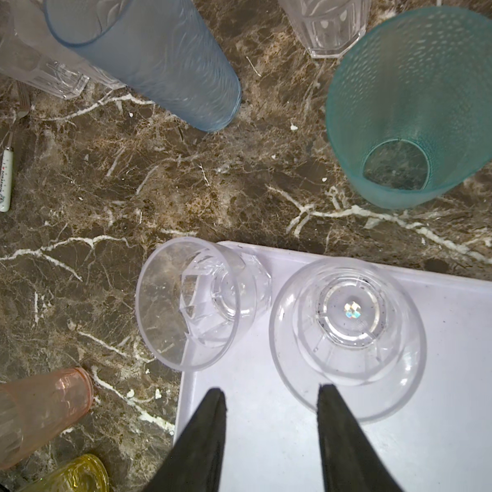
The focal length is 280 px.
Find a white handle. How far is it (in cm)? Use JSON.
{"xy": [5, 180], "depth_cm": 39.4}
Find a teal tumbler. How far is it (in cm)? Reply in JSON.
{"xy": [415, 128], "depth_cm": 20.9}
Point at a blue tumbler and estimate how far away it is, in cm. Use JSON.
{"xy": [150, 42], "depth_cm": 17.2}
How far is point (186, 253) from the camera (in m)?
0.209
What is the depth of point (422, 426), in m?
0.213
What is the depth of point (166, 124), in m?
0.314
